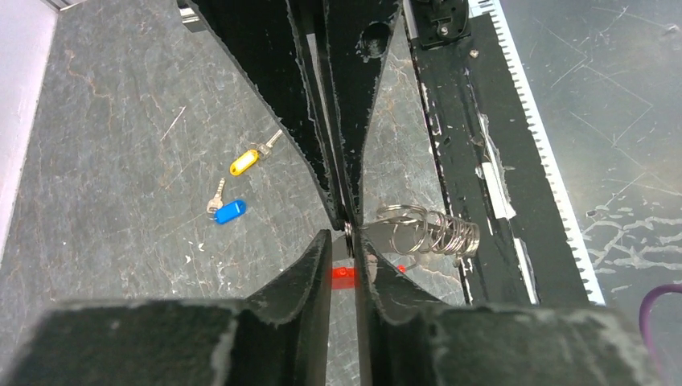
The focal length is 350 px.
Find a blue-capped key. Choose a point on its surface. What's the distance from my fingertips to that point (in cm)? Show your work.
Where the fingertips would meet: at (341, 237), depth ≈ 14.9 cm
Blue-capped key: at (233, 209), depth ≈ 47.6 cm
Ahead = object depth - fingertip depth = 47.6 - 14.9 = 32.7 cm
Right of the fingertips ≈ -15.3 cm
Down from the fingertips ≈ 0.2 cm
Total distance = √(ahead² + right² + down²) = √(32.7² + (-15.3)² + 0.2²) = 36.1 cm
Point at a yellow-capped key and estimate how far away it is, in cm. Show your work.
Pixel: (247, 160)
Opposite edges: (230, 172), (258, 151)
Size in the image = √((258 - 230)² + (172 - 151)²) = 35 px
Real size ≈ 5.1 cm
Distance from the camera = focal length · real size / size in the image = 350 · 5.1 / 35 = 51.0 cm
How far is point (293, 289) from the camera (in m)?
0.087
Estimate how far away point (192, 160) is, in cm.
52.8
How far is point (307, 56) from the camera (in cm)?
8.7
